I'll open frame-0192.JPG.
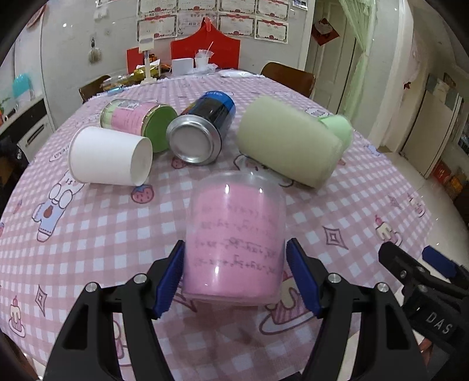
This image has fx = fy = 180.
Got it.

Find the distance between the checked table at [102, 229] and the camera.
approx. 13.7 cm
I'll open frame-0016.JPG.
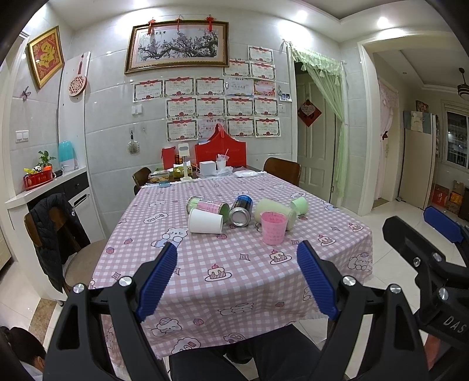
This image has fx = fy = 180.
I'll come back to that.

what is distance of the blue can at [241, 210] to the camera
approx. 51.0 cm
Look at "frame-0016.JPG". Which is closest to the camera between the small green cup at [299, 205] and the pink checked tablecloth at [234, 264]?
the pink checked tablecloth
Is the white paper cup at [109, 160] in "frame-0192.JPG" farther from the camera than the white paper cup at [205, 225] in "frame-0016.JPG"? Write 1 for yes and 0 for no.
0
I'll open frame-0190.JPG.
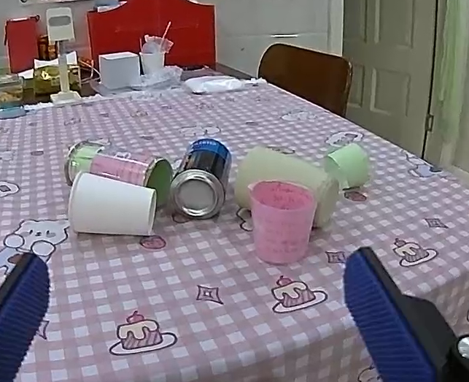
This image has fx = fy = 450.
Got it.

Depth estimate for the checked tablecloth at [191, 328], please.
approx. 36.6 cm
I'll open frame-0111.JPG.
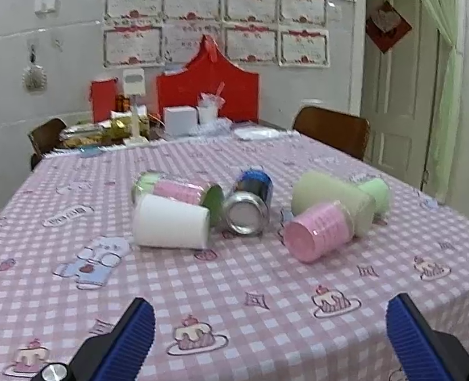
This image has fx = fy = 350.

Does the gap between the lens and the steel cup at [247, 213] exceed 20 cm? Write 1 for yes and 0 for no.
1
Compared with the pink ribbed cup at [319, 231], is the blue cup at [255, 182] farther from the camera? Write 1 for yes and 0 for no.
1
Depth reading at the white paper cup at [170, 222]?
approx. 42.2 cm
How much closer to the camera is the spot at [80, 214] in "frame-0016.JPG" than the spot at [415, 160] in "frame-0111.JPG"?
129.1 cm
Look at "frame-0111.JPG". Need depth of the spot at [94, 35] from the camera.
approx. 132.4 cm
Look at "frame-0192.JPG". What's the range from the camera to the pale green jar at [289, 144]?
approx. 15.7 cm
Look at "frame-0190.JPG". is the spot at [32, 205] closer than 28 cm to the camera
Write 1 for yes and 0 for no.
0
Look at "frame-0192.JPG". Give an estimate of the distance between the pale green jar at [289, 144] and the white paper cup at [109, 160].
approx. 17.3 cm
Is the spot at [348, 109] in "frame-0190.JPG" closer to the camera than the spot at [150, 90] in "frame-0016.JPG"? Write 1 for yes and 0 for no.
0
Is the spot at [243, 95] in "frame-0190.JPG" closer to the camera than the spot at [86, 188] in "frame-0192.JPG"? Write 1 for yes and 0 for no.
0
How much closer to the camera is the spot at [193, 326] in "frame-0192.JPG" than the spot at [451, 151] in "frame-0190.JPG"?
236.5 cm
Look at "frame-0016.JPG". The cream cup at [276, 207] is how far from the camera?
approx. 49.3 cm
